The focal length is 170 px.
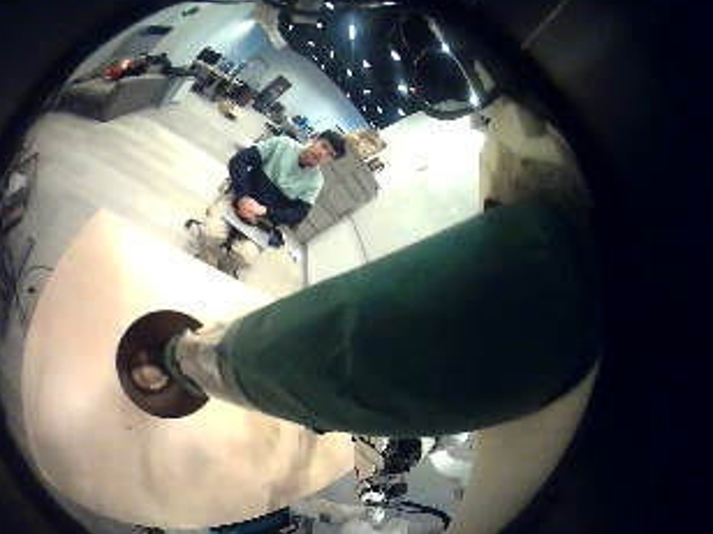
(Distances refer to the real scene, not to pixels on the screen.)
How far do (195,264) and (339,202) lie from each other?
209.5cm

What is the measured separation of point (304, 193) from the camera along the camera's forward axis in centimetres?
105.0

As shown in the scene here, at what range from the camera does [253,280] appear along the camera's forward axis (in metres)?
1.361

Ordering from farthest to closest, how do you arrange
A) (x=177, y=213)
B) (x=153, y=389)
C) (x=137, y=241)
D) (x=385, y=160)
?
1. (x=385, y=160)
2. (x=177, y=213)
3. (x=137, y=241)
4. (x=153, y=389)

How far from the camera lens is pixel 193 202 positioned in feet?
3.526

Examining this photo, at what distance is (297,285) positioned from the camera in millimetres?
1994

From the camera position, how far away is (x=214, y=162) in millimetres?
1571

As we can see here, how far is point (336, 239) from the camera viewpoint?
2.263 meters

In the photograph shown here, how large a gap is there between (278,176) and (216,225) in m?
0.493

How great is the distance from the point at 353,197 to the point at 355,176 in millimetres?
278

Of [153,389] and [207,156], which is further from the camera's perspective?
[207,156]

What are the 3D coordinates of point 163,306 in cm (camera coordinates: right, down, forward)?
(-41.7, 7.5, 21.4)

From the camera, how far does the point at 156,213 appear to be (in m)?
0.696

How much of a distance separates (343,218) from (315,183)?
1.369m

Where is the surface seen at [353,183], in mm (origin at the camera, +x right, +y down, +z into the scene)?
(8, -1018, 2110)

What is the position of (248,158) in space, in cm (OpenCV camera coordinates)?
(-53.2, -64.5, 76.8)

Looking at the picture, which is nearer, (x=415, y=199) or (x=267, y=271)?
(x=267, y=271)

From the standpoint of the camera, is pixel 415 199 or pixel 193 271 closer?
pixel 193 271

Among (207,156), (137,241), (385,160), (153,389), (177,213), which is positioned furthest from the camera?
(385,160)

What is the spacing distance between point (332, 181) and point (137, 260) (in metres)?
2.098

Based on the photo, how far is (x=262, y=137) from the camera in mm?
2450

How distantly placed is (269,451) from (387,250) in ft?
5.695

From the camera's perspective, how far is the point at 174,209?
86.9cm
